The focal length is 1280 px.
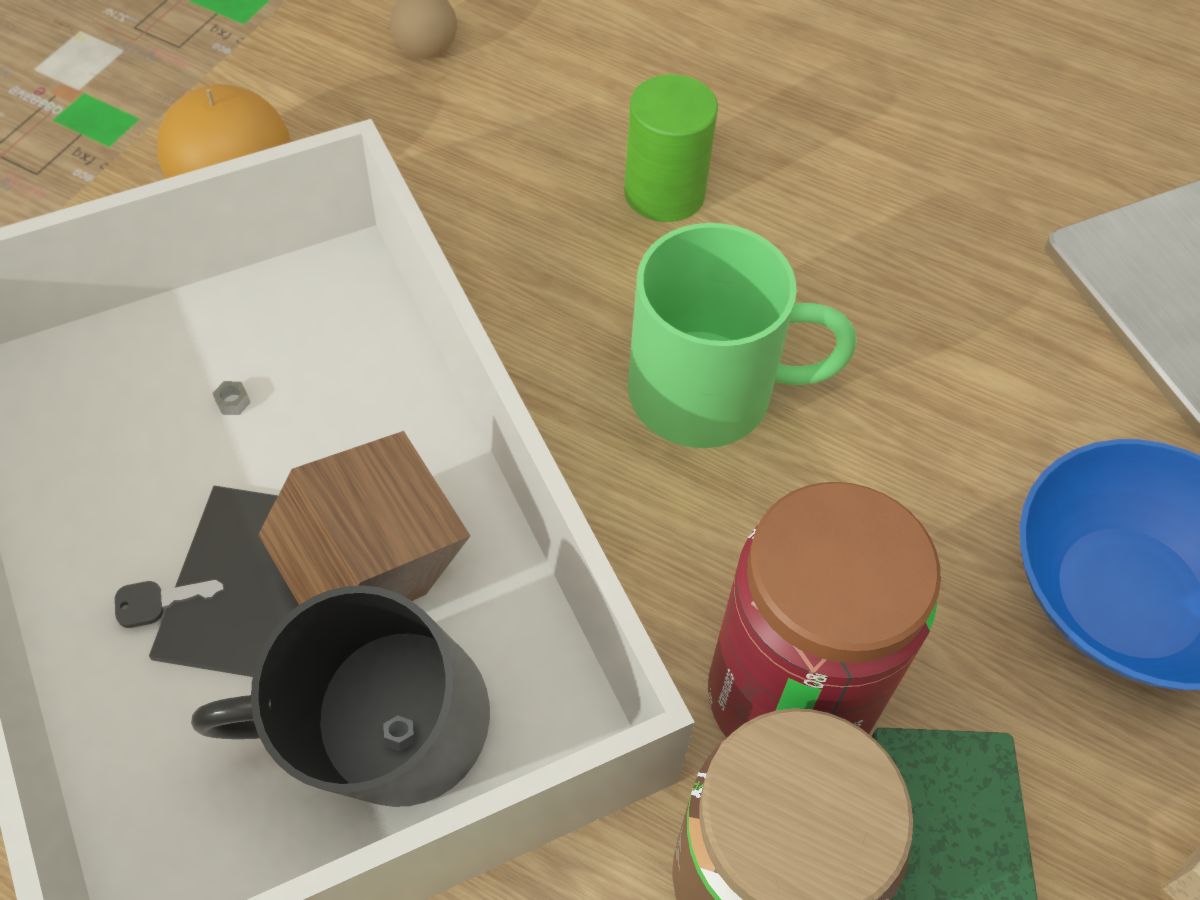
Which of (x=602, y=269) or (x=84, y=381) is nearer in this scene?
(x=84, y=381)

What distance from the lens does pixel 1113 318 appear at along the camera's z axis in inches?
28.57

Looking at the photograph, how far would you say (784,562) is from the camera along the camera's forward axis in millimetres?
490

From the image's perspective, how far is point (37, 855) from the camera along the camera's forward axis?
488mm

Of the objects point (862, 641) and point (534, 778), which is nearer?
point (862, 641)

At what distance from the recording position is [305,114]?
0.807 m

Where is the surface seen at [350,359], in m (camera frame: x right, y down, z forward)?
(-0.136, -0.049, 0.701)

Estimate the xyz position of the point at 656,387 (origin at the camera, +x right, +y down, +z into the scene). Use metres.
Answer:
(0.029, -0.032, 0.653)

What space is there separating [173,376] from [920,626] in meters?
0.422

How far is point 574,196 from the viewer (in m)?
0.776

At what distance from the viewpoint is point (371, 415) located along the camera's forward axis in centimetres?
68.2

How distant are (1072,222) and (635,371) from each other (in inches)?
12.07

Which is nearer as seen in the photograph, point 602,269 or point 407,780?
point 407,780

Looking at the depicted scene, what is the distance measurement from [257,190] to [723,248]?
0.833 feet

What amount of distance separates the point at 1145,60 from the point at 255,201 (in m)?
0.591

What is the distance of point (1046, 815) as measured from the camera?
0.580 metres

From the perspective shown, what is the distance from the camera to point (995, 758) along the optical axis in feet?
1.820
